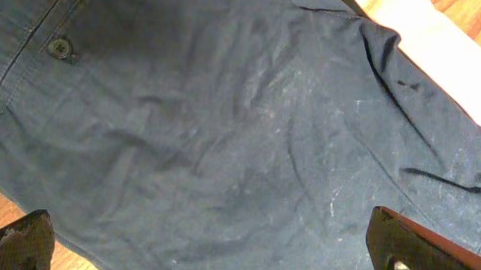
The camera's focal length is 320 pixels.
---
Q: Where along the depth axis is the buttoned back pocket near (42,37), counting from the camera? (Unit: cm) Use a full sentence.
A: The z-distance from the camera to the buttoned back pocket near (42,37) is 22.1 centimetres.
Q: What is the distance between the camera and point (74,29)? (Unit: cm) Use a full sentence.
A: Point (74,29) has a depth from the camera of 22.6 centimetres.
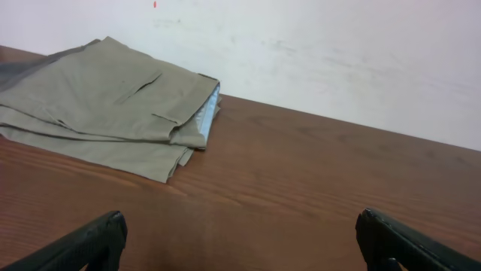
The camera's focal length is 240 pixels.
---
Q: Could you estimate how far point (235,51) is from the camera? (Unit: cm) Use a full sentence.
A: The depth of point (235,51) is 55.2 centimetres.
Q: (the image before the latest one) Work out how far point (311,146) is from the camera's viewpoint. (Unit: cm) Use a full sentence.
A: The camera's distance to point (311,146) comes out to 26.9 centimetres.
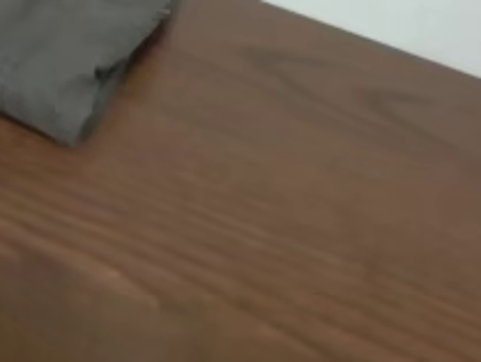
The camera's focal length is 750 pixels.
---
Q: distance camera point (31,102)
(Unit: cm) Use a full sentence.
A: Point (31,102) is at a depth of 37.3 centimetres.
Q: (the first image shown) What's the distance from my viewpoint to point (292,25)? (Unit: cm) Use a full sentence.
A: Point (292,25) lies at roughly 26.1 centimetres from the camera.
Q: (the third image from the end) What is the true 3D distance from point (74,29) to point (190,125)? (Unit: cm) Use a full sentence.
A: A string stretched from point (74,29) to point (190,125) would measure 11.5 centimetres.
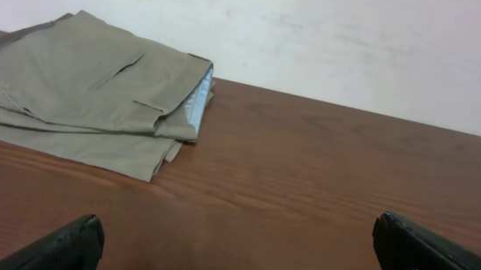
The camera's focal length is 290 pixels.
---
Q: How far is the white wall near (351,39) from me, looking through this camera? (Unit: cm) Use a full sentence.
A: From where the picture was taken, the white wall near (351,39) is about 55.2 centimetres away.
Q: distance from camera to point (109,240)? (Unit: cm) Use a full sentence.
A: The depth of point (109,240) is 25.9 centimetres.
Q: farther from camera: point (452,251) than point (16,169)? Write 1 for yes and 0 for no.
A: 0
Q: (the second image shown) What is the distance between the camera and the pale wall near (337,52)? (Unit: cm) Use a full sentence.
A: The pale wall near (337,52) sits 54.6 centimetres from the camera.
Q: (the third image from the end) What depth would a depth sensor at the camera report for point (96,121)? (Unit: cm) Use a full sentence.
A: Point (96,121) appears at a camera distance of 36.1 centimetres.
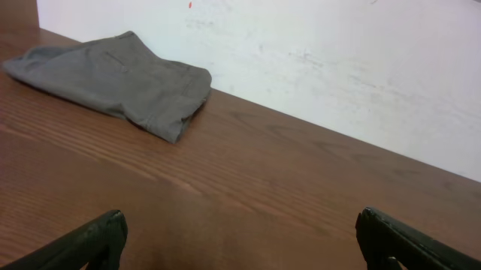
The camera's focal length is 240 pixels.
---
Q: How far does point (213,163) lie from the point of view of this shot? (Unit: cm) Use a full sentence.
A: Point (213,163) has a depth from the camera of 37.9 centimetres.
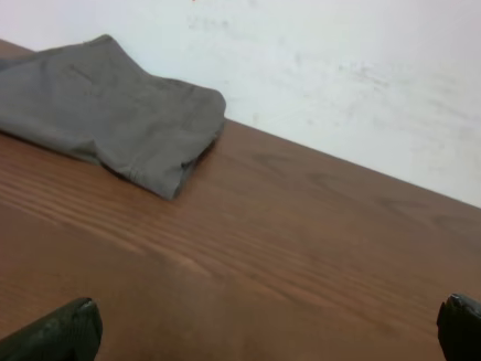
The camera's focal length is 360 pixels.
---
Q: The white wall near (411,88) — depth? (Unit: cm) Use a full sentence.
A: The distance between the lens and the white wall near (411,88) is 52.9 centimetres.
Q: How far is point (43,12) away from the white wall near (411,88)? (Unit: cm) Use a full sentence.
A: In the real scene, point (43,12) and the white wall near (411,88) are separated by 58.8 centimetres, point to point.
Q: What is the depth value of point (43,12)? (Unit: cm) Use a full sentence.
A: The estimated depth of point (43,12) from the camera is 59.7 centimetres.
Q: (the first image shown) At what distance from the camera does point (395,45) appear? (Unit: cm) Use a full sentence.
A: The depth of point (395,45) is 27.9 centimetres.
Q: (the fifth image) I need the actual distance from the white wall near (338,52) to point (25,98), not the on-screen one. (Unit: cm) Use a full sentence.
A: A straight line from the white wall near (338,52) to point (25,98) would be 57.6 centimetres long.
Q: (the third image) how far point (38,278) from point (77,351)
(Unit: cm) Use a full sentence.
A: Measured in 3D, the distance from point (38,278) to point (77,351) is 4.0 centimetres.
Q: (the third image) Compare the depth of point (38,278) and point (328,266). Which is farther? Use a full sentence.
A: Of the pair point (38,278) and point (328,266), the one farther out is point (328,266).
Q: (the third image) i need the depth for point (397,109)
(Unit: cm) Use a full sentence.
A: Point (397,109) is at a depth of 52.5 centimetres.
